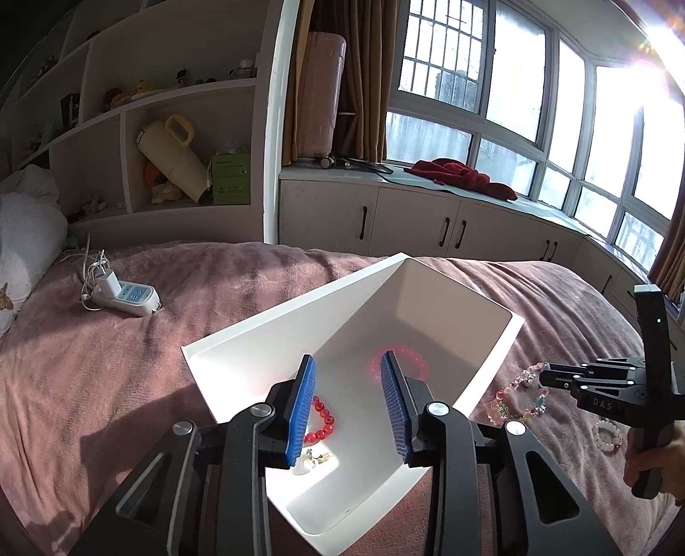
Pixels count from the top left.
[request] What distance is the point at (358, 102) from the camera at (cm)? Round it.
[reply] Looks like 98 centimetres.
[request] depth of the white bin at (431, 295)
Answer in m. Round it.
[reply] Maybe 0.33 metres.
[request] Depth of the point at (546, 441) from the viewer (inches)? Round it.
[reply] Somewhere near 8 inches.
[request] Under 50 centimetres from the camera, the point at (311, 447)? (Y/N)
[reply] Y
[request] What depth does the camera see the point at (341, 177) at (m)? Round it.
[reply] Roughly 0.87 metres from the viewpoint.
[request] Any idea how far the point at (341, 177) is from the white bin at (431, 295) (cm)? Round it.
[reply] That's roughly 69 centimetres.
